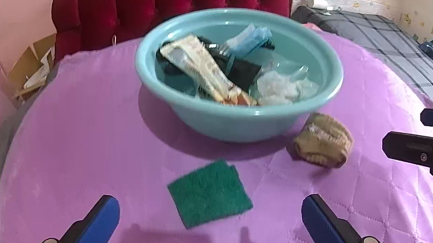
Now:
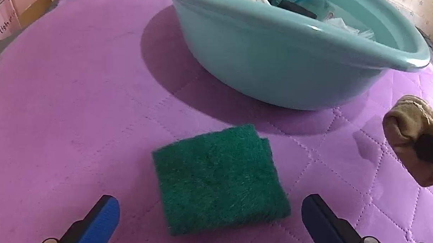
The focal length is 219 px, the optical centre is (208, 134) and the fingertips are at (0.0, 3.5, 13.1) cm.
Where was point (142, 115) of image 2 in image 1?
[153, 164]
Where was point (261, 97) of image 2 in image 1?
[227, 139]
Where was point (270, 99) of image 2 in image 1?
[232, 140]
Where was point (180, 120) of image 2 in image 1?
[179, 163]
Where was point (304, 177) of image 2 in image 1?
[261, 185]
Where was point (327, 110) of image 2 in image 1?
[276, 136]
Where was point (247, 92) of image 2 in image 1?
[218, 137]
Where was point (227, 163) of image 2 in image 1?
[211, 184]
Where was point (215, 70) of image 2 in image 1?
[194, 126]
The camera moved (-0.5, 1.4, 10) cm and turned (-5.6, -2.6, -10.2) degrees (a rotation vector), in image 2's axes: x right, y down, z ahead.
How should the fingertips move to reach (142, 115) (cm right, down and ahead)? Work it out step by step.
Same point in image 1: (153, 164)
Lens distortion: too large to triangulate
Estimated depth ≈ 16.0 cm
Right of the camera ≈ -5.0 cm
Down from the camera ≈ -1.4 cm
Offset = (right, down, depth) - fingertips = (-5.0, -1.4, 16.0) - (0.0, 3.5, 13.1) = (-5.0, -4.9, 2.9) cm
Between the fingers? no
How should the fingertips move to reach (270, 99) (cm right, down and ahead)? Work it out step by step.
Same point in image 1: (232, 140)
Lens distortion: too large to triangulate
Estimated depth ≈ 15.7 cm
Right of the camera ≈ 4.6 cm
Down from the camera ≈ -2.6 cm
Offset = (right, down, depth) - fingertips = (4.6, -2.6, 15.7) - (0.0, 3.5, 13.1) = (4.6, -6.1, 2.6) cm
Between the fingers? no
